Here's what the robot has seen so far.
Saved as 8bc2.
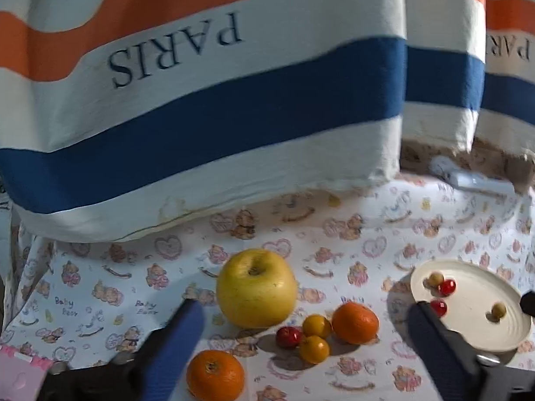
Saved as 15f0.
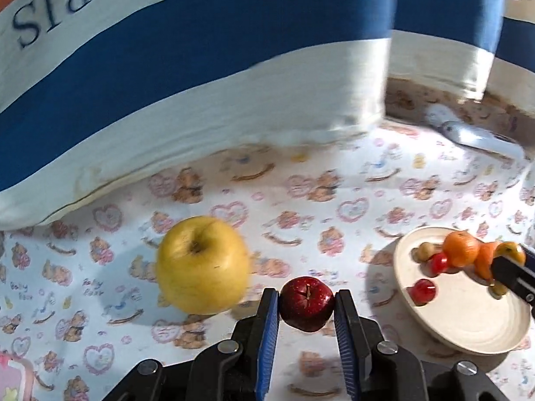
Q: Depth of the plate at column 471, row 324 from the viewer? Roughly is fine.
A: Around 23cm.
